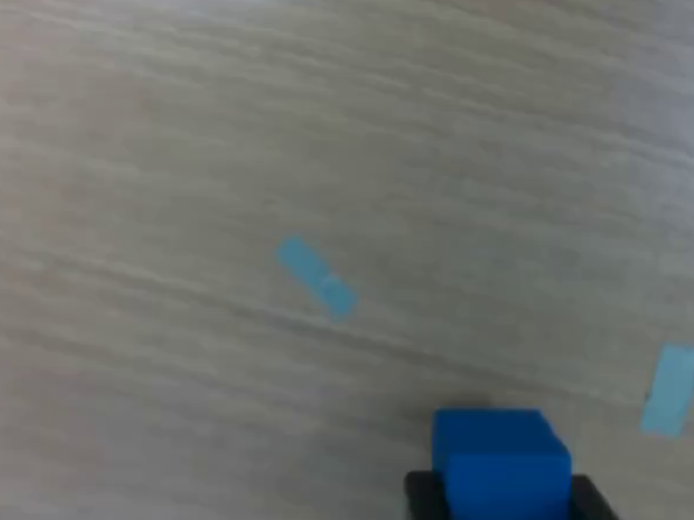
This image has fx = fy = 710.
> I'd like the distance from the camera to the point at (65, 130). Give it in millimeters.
It's roughly 170 millimeters from the lens.
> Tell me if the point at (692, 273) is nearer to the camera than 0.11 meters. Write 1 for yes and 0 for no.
0
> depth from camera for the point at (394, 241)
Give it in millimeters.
Roughly 174 millimeters from the viewpoint.
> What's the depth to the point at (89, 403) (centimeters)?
18.5 centimeters.
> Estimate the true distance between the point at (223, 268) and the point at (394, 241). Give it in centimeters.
~4.3 centimeters
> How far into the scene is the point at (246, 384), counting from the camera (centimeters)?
18.3 centimeters or so.
